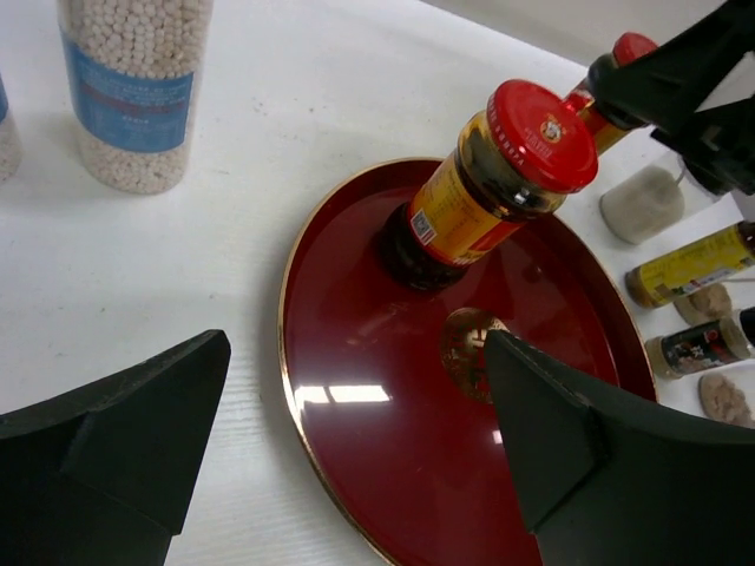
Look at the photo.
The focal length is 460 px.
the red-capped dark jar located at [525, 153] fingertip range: 12.4 cm
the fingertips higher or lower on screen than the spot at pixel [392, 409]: higher
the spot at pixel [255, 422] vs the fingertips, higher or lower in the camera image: lower
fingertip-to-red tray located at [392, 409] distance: 14.0 cm
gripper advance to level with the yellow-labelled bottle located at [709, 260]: 17.8 cm
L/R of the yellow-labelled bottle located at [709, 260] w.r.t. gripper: right
